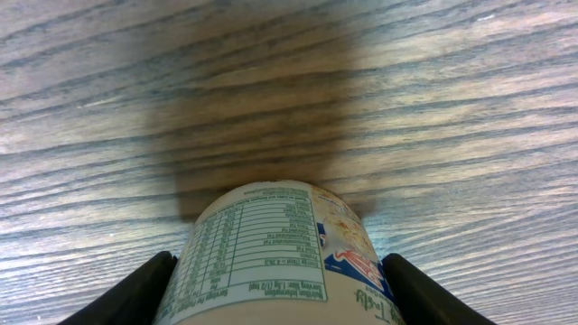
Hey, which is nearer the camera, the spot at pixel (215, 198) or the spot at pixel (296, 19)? spot at pixel (296, 19)
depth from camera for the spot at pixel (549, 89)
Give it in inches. 3.6
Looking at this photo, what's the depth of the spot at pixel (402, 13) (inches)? 3.2
